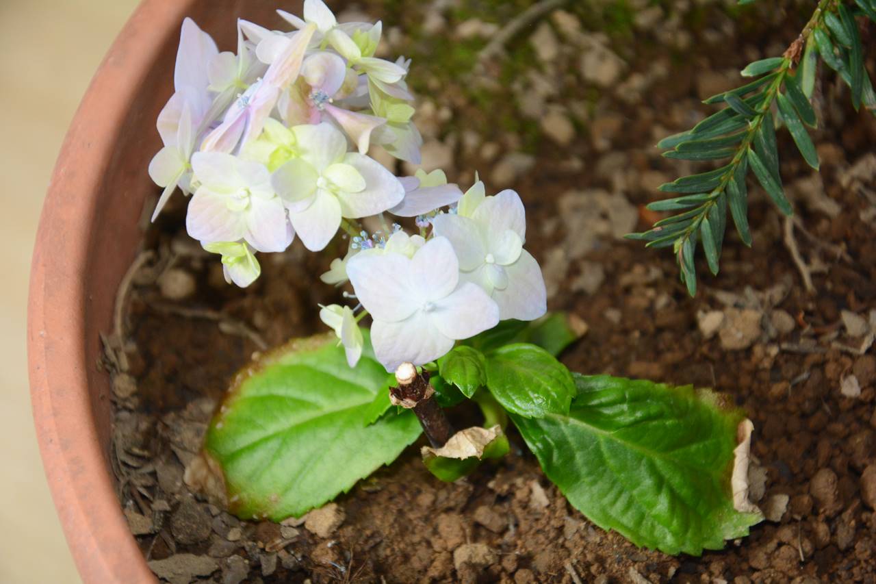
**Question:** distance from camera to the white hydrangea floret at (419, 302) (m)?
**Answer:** 0.310 meters

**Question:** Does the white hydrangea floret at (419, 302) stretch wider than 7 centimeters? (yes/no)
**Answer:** No

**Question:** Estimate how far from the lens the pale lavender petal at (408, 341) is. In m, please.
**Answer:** 0.315 meters

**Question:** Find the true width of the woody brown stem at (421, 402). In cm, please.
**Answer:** 0.8 centimeters

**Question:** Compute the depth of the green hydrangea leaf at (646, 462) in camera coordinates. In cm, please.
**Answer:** 36.8 centimeters

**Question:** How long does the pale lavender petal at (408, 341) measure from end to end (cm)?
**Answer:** 2.0 centimeters

